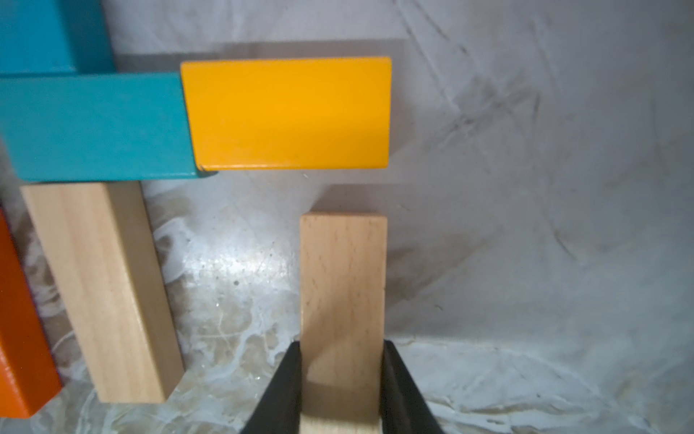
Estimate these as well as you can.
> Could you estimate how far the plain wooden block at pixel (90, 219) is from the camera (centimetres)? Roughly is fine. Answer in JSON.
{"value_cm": 8}
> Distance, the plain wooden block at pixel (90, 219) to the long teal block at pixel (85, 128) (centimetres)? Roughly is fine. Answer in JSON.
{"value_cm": 3}
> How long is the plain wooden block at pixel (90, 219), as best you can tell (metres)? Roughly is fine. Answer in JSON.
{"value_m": 0.09}
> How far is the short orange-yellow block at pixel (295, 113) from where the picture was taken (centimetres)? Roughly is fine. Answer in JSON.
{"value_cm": 7}
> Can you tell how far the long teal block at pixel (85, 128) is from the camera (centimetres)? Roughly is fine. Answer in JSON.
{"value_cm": 7}
